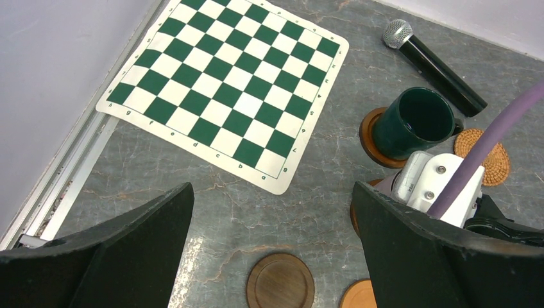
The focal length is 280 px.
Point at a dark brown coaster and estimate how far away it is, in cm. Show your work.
Pixel: (280, 280)
Endpoints: (247, 280), (312, 280)
Apparent size = 312 − 247 = 65 px
Real size ≈ 8.5 cm
Distance = focal length × real size / apparent size = 280 × 8.5 / 65 = 36.6 cm
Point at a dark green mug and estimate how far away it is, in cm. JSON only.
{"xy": [424, 124], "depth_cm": 43.9}
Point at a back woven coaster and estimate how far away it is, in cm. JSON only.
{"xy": [495, 163], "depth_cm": 48.5}
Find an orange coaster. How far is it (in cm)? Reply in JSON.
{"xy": [361, 290], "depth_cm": 37.2}
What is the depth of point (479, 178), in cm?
18.1
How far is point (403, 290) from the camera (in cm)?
9.3
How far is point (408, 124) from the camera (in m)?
0.47
